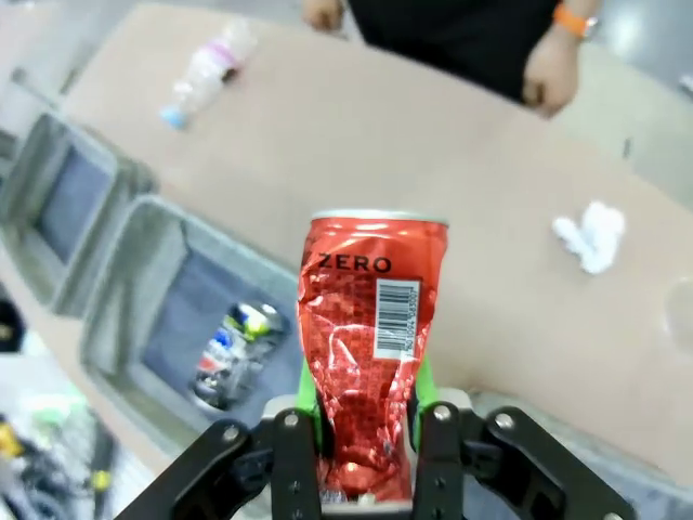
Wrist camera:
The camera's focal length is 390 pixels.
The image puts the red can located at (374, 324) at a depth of 11.3 cm.
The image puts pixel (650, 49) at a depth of 110.5 cm.
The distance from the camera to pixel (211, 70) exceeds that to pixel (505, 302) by 8.8 cm.
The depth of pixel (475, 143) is 38.6 cm.
